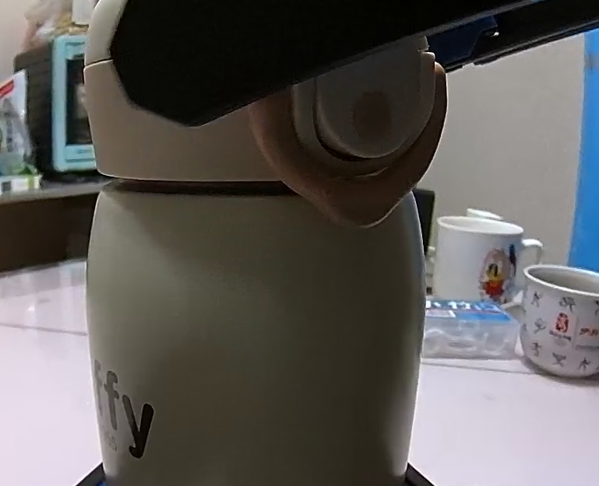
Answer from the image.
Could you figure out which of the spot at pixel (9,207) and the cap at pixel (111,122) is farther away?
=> The spot at pixel (9,207)
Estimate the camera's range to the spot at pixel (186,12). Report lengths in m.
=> 0.061 m
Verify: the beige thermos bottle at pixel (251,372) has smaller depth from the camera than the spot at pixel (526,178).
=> Yep
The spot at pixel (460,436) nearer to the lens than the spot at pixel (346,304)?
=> Nope
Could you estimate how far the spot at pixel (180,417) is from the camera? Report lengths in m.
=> 0.086 m
